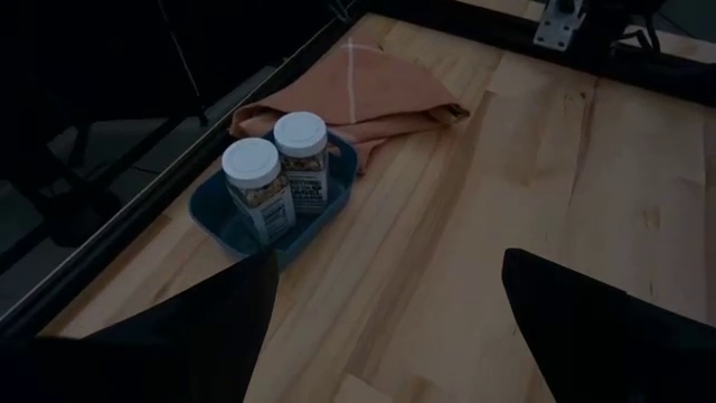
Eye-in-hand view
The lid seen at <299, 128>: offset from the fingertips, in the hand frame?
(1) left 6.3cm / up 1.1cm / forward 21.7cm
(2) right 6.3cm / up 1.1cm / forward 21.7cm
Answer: 1
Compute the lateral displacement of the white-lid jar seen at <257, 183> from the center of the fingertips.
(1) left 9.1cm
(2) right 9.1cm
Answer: 1
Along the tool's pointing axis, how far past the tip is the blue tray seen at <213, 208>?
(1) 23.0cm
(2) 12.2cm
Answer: 1
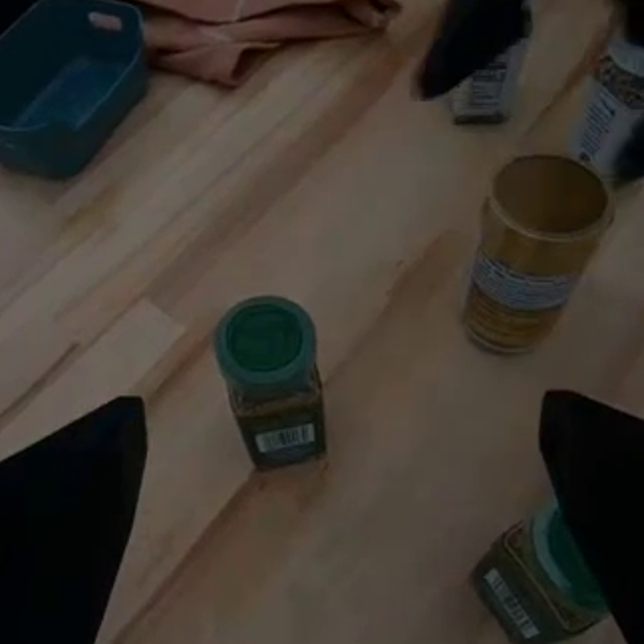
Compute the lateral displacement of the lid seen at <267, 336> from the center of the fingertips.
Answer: Left 1.9cm.
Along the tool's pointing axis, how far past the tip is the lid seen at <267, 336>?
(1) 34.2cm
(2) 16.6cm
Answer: 2
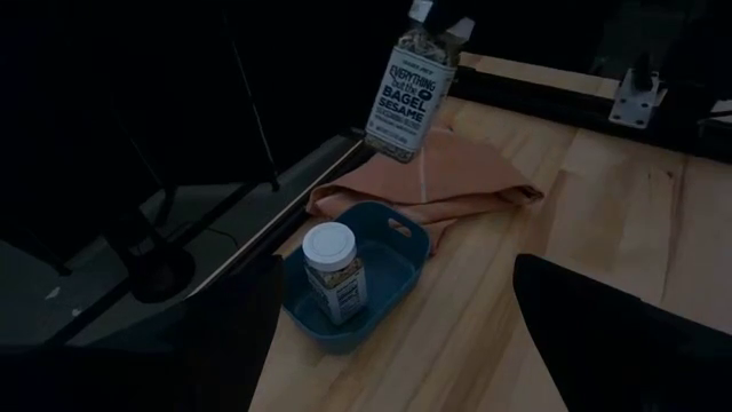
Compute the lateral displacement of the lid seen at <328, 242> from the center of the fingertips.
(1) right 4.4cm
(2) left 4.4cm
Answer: 2
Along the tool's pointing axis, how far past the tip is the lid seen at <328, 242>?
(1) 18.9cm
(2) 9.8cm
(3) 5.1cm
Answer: 1
